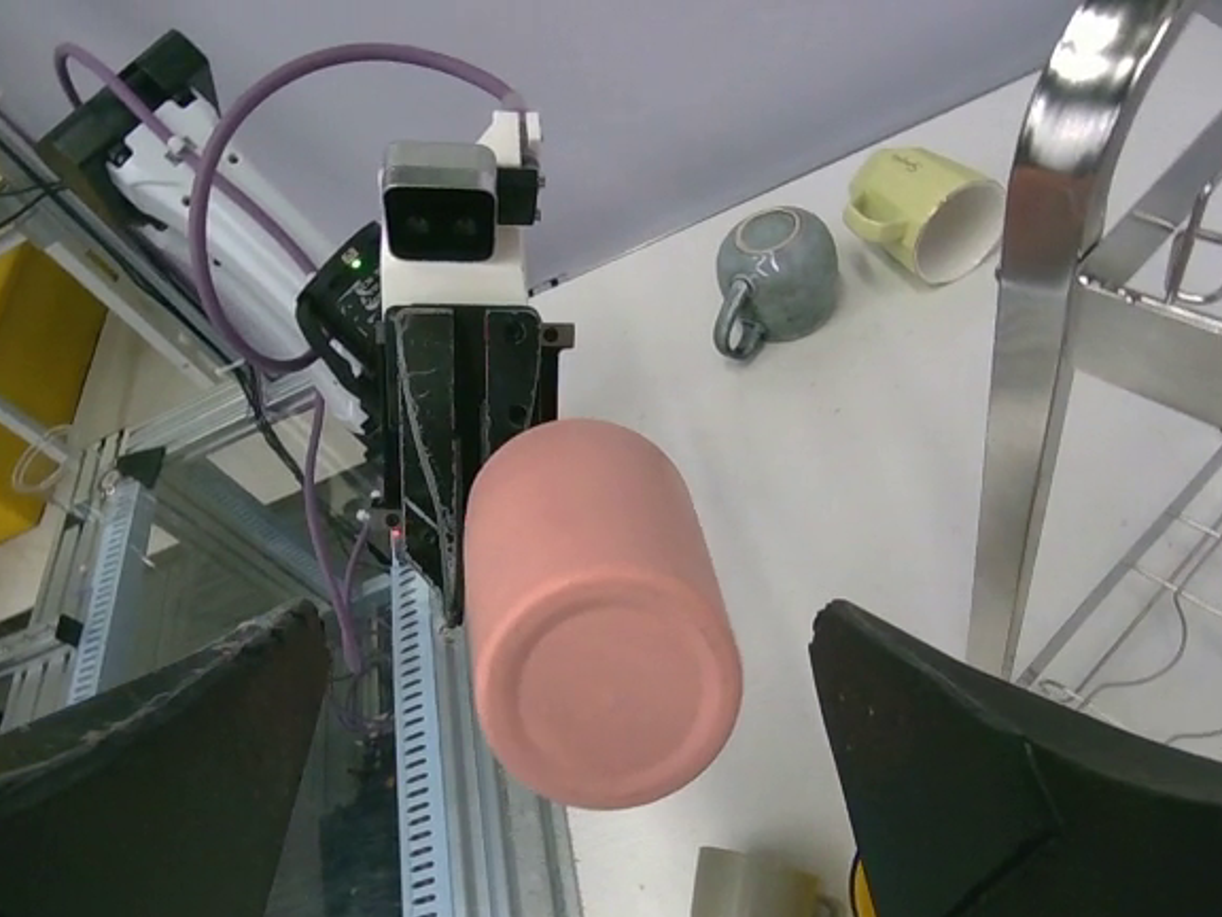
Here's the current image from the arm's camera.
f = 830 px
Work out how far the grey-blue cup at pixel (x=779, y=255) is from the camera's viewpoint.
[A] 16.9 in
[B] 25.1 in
B
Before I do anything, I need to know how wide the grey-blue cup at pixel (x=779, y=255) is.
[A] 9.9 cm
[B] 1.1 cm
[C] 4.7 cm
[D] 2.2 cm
A
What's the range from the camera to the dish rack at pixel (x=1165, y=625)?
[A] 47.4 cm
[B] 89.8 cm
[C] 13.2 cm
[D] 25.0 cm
A
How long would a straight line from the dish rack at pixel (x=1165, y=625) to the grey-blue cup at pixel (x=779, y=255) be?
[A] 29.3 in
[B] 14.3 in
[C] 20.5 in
B
